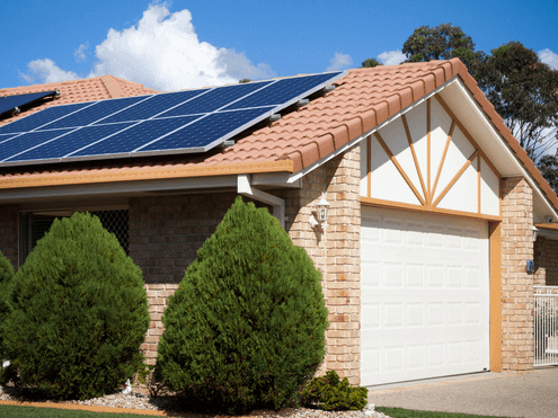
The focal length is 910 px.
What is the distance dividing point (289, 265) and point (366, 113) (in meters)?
2.82

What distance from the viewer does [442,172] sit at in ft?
44.0

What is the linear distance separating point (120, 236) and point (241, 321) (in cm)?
355

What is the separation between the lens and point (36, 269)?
9.73m

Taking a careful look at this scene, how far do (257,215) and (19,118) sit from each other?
8.47m

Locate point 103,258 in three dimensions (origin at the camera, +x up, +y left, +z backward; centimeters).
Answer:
(-53, 189, -971)

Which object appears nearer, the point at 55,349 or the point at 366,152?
the point at 55,349

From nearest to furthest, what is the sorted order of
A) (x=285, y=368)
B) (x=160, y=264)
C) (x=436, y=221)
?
(x=285, y=368) → (x=160, y=264) → (x=436, y=221)

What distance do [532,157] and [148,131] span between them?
2979cm

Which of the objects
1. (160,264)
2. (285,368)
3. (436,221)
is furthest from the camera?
(436,221)

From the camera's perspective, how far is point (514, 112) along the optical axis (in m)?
36.8

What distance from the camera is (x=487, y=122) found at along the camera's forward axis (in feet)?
44.5

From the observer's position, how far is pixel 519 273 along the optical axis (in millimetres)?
14511

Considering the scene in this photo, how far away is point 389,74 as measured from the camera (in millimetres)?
12994

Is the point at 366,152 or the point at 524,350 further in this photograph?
the point at 524,350

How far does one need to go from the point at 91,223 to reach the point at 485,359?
24.4ft

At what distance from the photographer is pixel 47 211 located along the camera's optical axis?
12.3 m

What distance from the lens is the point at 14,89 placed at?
64.8 ft

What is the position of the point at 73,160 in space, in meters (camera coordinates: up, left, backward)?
(0.61, 2.57, -11.27)

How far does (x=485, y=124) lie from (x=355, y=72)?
2.08 metres

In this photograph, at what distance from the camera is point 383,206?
11980 mm

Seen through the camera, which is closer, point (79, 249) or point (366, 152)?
point (79, 249)

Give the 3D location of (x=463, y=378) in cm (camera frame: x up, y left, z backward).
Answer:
(-253, -277, -1368)
